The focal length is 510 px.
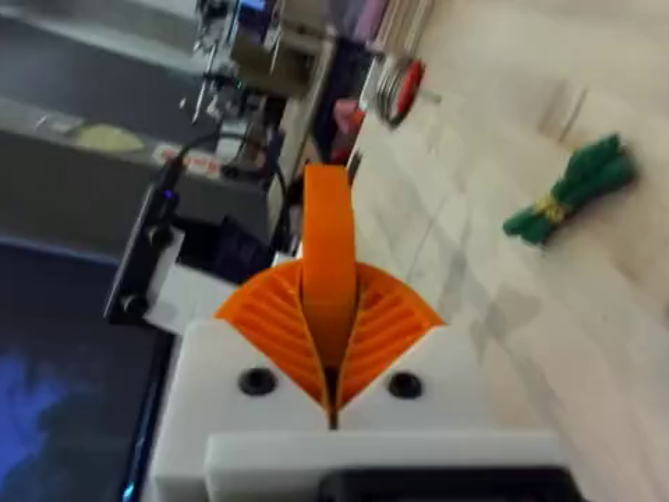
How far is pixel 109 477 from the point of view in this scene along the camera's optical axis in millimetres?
2178

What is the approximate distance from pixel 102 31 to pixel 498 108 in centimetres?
531.1

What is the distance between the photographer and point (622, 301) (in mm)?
316

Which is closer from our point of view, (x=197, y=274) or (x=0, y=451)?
(x=197, y=274)

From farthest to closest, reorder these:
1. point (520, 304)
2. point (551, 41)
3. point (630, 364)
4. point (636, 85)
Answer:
point (551, 41) > point (520, 304) > point (636, 85) > point (630, 364)

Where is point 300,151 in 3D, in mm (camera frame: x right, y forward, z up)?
(-129, 1906, 375)

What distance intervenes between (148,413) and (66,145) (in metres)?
1.686

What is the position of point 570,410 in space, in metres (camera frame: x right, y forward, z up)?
(0.152, 0.334, -0.103)

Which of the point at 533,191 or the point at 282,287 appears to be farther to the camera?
the point at 533,191

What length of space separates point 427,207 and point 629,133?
0.277 metres

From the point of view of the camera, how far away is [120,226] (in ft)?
10.226

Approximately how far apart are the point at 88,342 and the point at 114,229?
759mm

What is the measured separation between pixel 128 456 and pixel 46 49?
3675 millimetres

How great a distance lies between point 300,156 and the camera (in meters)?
1.893

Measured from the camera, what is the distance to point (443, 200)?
570mm

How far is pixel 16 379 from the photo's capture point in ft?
7.868

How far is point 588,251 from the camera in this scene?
35.2cm

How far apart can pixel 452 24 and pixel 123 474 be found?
6.829ft

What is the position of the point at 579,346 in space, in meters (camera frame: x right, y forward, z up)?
(0.160, 0.340, -0.063)

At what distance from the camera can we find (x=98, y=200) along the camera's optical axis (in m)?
3.049

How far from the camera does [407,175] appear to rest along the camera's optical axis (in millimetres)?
684

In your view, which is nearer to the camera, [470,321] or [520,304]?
[520,304]

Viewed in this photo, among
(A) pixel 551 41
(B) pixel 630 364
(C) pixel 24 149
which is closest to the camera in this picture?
(B) pixel 630 364
